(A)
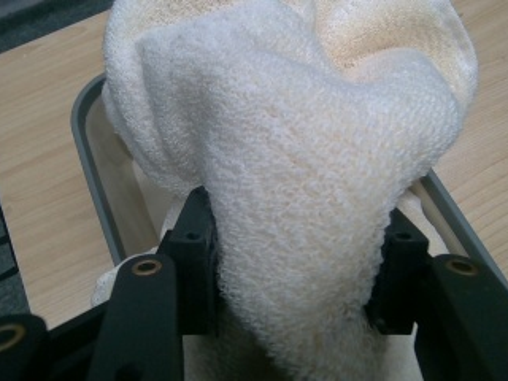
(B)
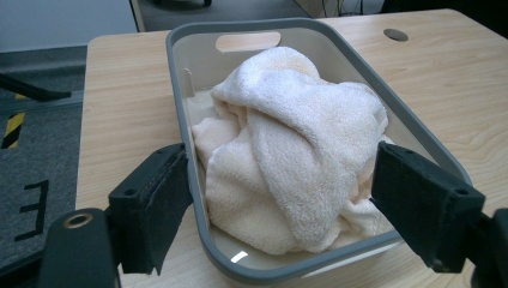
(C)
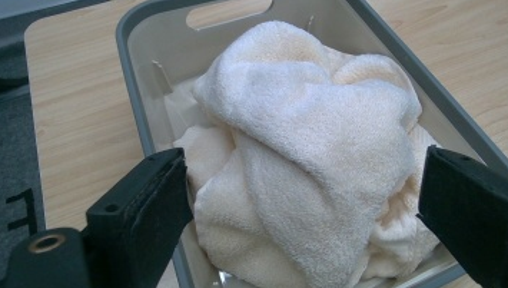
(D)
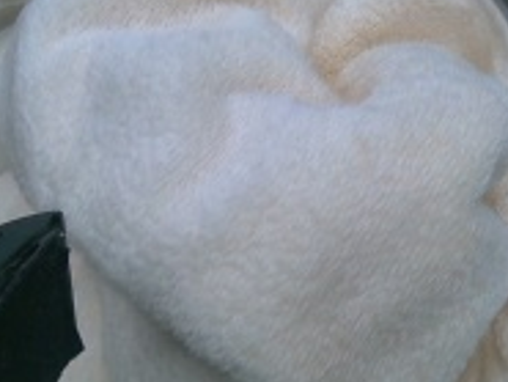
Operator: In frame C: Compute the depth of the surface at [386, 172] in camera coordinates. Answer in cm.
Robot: about 15.9 cm
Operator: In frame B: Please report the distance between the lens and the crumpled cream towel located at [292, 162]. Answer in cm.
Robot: about 16.9 cm
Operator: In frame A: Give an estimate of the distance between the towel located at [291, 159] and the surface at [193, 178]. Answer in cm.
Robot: about 4.0 cm
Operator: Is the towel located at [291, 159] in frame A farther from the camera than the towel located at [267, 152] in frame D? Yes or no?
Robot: no
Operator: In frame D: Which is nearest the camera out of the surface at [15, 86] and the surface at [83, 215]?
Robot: the surface at [83, 215]
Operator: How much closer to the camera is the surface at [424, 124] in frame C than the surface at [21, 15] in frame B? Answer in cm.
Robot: 86.6 cm
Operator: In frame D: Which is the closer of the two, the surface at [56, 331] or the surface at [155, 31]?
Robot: the surface at [56, 331]
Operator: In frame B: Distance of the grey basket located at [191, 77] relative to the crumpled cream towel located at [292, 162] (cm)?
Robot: about 20.1 cm
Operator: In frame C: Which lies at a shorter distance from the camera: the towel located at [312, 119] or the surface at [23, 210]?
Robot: the towel located at [312, 119]
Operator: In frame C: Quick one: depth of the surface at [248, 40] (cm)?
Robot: about 22.7 cm
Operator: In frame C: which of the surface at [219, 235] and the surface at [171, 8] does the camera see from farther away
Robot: the surface at [171, 8]
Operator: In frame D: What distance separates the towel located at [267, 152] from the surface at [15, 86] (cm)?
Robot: about 7.4 cm
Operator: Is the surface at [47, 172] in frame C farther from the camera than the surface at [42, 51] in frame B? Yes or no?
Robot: no
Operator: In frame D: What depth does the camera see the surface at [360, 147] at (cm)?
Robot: about 12.1 cm
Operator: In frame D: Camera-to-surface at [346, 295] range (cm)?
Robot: about 11.5 cm
